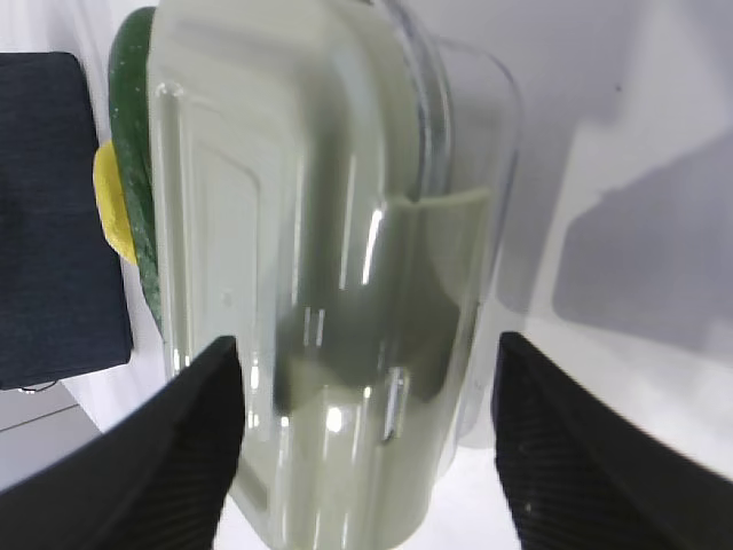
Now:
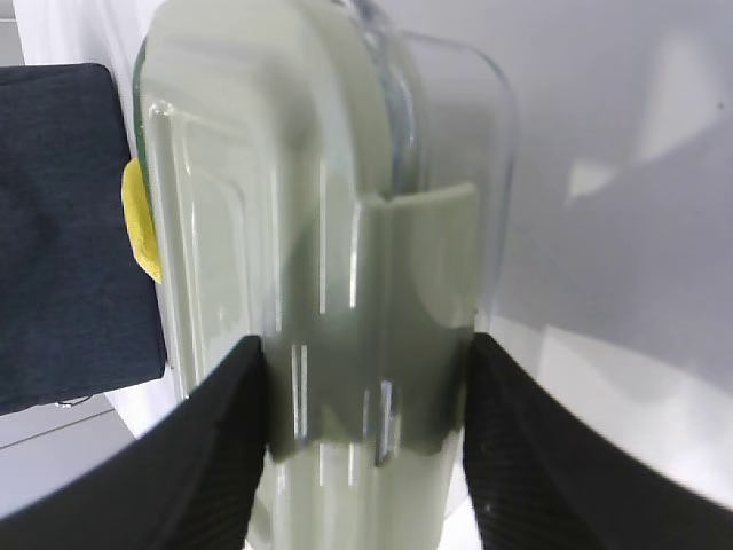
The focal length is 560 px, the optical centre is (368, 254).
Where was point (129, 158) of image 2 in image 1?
[98, 144]
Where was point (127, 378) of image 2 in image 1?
[94, 363]
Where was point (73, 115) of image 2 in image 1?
[41, 101]
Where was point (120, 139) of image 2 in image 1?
[88, 126]
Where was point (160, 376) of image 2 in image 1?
[127, 361]
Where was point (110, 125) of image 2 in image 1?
[78, 112]
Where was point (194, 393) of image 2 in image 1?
on the gripper
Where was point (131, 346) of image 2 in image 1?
[97, 331]
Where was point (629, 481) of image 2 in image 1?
on the gripper
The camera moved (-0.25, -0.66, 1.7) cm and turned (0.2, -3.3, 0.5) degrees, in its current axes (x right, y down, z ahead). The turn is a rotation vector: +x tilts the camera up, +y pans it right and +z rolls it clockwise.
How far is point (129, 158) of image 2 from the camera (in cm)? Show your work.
Same point in image 1: (98, 144)
Lens distortion: small
With the camera's turn undone = (98, 144) rotated by (-0.2, 3.3, -0.5) degrees = (136, 151)
Shift in x = 136 - 129 = 7 px, too small to triangulate
Depth by eye ≈ 39.5 cm
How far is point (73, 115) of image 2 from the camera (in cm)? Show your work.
Same point in image 1: (41, 101)
Lens distortion: small
With the camera's turn undone = (41, 101) rotated by (-0.2, 3.3, -0.5) degrees = (82, 110)
Shift in x = 82 - 73 = 9 px, too small to triangulate
Depth by eye ≈ 37.4 cm
